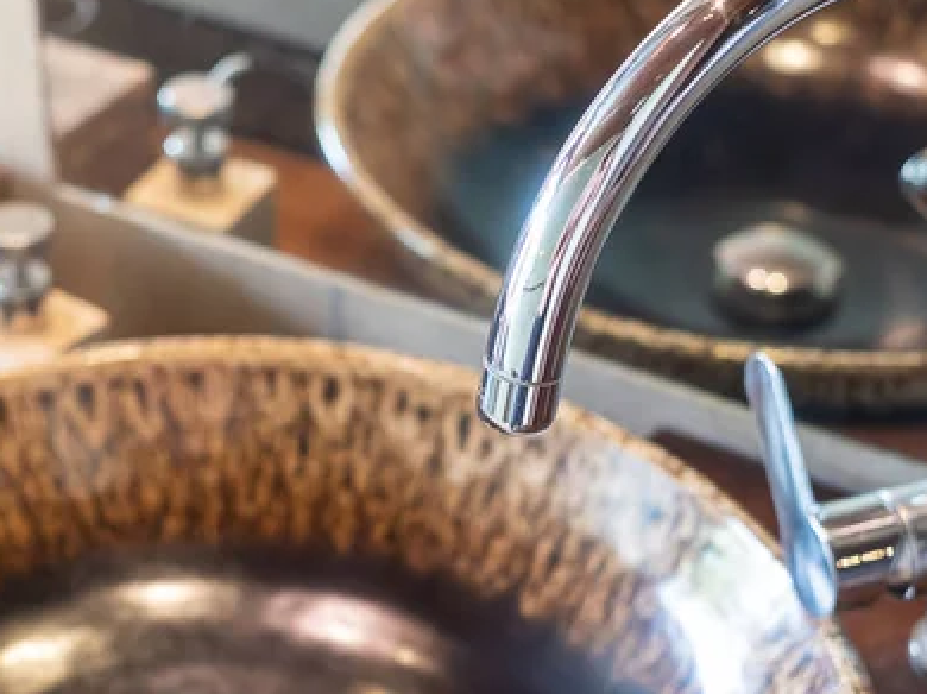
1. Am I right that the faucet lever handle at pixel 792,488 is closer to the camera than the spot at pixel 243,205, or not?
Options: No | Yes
Yes
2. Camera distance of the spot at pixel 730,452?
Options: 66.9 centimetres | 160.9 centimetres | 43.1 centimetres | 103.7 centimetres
103.7 centimetres
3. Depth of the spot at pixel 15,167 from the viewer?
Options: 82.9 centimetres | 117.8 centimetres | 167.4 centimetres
117.8 centimetres
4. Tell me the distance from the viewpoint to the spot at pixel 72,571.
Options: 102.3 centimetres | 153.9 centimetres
102.3 centimetres
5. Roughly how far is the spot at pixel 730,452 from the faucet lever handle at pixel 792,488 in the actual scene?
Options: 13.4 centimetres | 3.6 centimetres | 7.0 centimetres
13.4 centimetres
